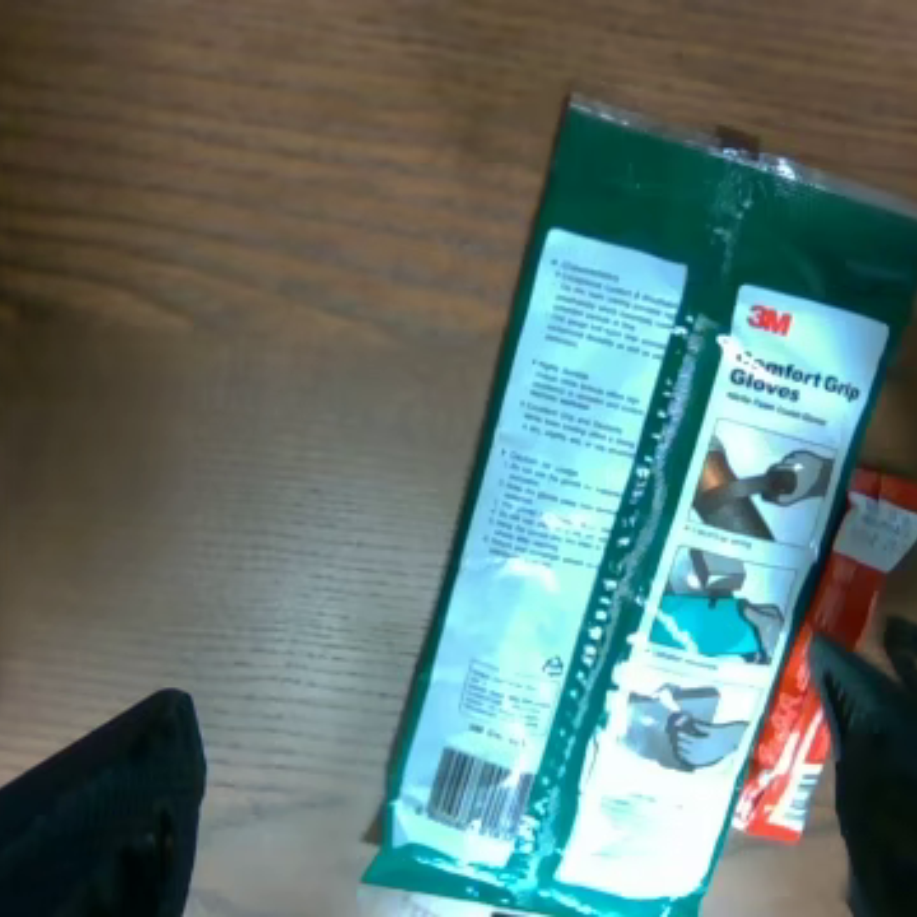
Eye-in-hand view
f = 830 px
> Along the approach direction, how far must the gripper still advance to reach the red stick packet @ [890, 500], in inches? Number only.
8.0
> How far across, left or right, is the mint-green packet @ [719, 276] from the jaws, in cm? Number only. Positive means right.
+6.8
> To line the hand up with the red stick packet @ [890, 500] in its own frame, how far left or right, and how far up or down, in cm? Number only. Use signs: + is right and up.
+13.8, -7.9
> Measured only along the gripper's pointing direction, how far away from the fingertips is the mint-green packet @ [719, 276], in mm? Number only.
218
